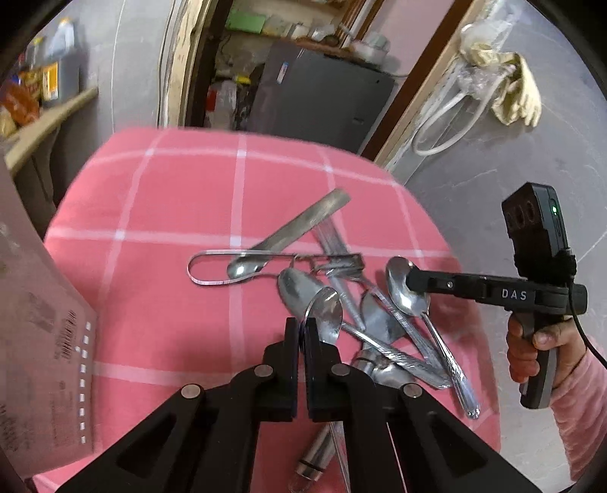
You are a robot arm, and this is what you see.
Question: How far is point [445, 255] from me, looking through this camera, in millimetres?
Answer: Approximately 267 millimetres.

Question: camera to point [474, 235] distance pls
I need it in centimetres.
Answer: I'd say 55.3 centimetres.

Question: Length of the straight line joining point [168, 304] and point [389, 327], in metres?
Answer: Just about 0.171 metres.

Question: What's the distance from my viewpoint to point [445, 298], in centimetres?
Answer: 22.0 centimetres or so.

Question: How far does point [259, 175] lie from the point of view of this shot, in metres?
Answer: Looks like 0.220 metres.

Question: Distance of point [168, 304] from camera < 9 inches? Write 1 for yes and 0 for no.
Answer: 1

